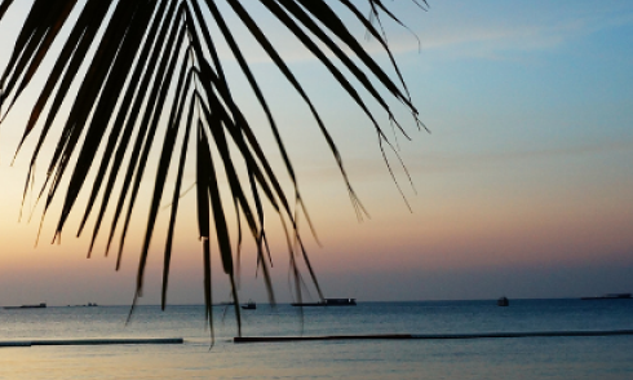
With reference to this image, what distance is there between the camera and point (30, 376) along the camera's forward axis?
58.7 metres

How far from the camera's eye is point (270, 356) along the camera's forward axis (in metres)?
80.1

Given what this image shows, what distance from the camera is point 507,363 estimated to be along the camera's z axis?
2705 inches

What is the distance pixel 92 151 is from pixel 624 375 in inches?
2463

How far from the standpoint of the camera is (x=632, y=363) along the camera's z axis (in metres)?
68.9

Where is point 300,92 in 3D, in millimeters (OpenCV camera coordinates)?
(-25, -132, 1261)

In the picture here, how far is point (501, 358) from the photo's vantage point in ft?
243

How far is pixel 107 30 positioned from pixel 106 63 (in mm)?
51

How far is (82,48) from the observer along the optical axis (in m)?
1.24

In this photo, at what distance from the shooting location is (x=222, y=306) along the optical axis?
1251mm

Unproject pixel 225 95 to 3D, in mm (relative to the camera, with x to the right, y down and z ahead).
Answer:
(-124, -128, 1240)

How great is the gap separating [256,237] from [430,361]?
72.1 metres

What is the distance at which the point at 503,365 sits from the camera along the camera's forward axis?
2657 inches

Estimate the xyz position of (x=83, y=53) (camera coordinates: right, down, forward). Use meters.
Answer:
(-0.32, -0.19, 1.24)

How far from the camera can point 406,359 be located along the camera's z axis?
239ft

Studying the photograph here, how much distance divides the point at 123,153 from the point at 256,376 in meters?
59.1

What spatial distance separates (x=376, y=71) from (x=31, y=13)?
48 cm
